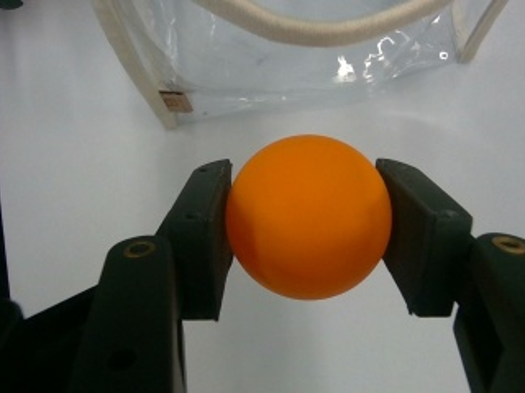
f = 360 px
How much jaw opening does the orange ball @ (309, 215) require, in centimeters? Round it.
Around 4 centimeters

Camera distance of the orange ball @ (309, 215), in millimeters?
Around 82 millimeters

